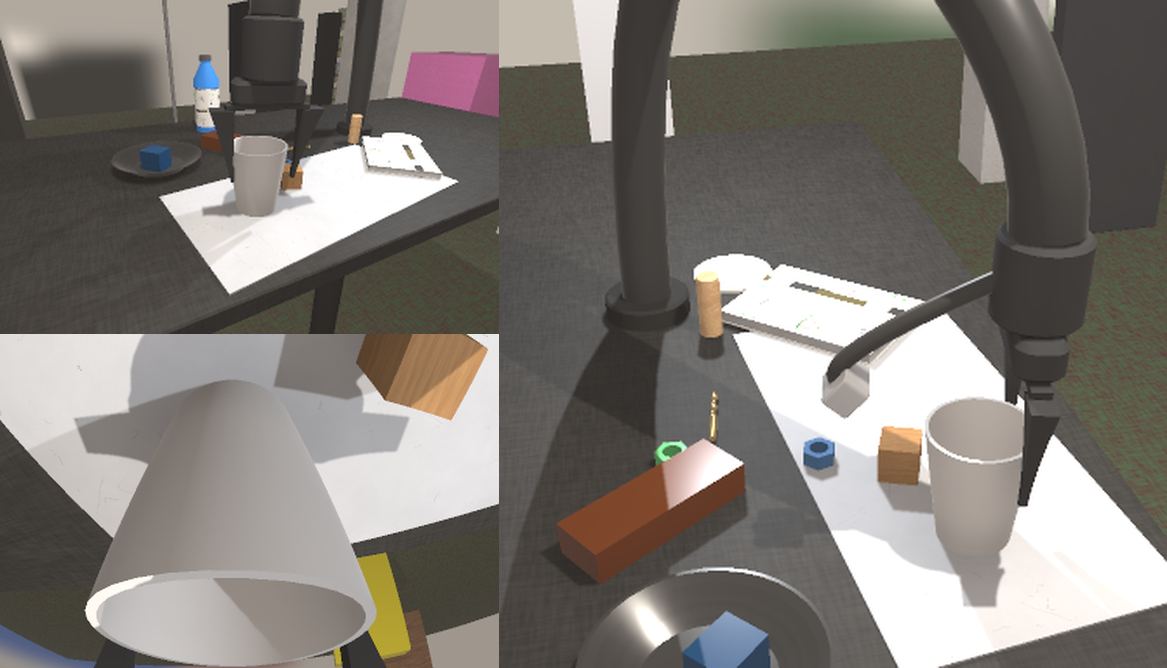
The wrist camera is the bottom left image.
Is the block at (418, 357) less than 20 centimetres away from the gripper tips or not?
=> Yes.
